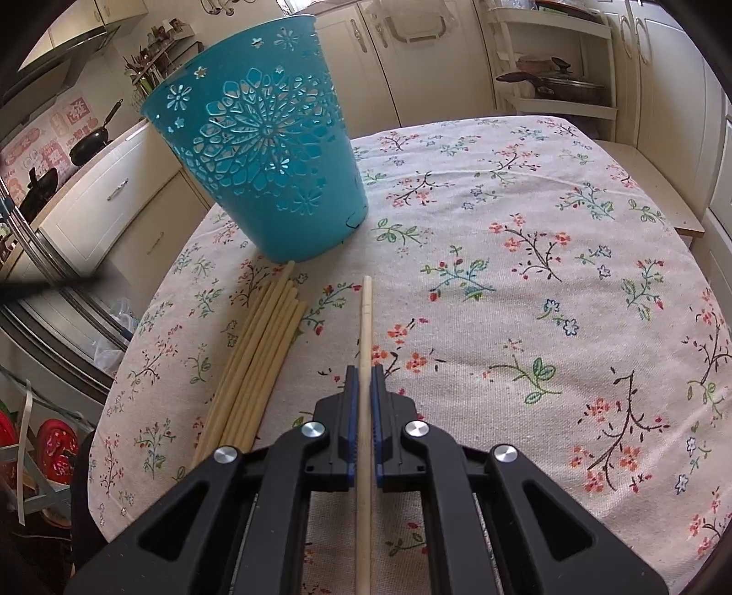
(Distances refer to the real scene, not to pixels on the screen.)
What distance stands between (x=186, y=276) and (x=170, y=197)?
1235 millimetres

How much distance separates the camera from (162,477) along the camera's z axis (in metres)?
0.12

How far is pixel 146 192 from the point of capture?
903mm

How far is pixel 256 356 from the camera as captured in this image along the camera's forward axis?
0.511ft

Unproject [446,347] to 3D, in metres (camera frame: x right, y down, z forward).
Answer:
(0.037, 0.019, 0.126)

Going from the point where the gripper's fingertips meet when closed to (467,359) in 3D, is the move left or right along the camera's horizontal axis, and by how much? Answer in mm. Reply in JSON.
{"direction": "right", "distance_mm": 44}

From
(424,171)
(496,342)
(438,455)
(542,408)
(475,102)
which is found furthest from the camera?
(475,102)

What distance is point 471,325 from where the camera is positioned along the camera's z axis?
0.13 m

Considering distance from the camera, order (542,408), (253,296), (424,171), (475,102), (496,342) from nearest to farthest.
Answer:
(542,408)
(496,342)
(253,296)
(424,171)
(475,102)

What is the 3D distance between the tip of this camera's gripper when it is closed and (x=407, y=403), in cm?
3.7

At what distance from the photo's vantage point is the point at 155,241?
1.01m

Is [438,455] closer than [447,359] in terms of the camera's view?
Yes

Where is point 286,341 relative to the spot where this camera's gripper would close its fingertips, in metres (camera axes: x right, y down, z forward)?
(-0.047, -0.016, 0.026)

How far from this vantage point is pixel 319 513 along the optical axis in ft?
0.31

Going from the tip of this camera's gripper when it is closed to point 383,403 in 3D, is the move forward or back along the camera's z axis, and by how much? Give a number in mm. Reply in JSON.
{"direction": "back", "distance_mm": 38}

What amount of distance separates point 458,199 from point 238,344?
18.4 centimetres

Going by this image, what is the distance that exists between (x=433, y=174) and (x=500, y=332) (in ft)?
0.52

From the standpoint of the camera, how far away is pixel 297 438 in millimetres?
72

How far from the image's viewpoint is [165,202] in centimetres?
104.0

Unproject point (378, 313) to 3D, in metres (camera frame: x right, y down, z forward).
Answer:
(0.006, 0.004, 0.151)

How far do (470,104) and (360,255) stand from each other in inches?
37.25

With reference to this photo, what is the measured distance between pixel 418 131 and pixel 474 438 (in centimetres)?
31.9

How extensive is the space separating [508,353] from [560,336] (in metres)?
0.03

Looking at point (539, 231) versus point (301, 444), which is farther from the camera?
point (539, 231)

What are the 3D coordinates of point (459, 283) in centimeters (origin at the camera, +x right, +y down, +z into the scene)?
(4.9, -1.2, 14.4)

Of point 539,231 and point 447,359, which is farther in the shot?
point 539,231

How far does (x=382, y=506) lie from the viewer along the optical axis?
3.56 inches
